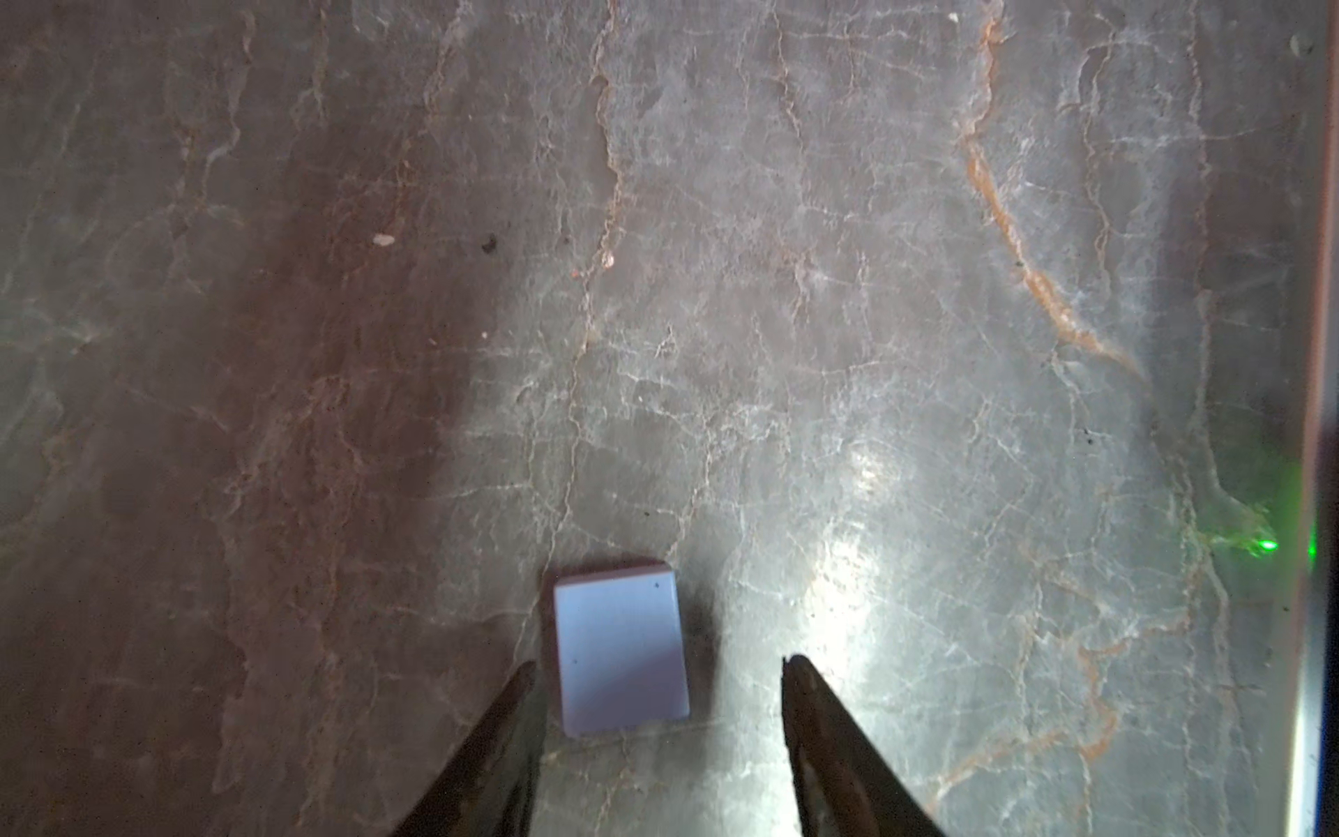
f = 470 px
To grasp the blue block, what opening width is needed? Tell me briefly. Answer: About 0.028 m.
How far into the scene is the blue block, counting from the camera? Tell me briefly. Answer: Roughly 0.109 m from the viewpoint.
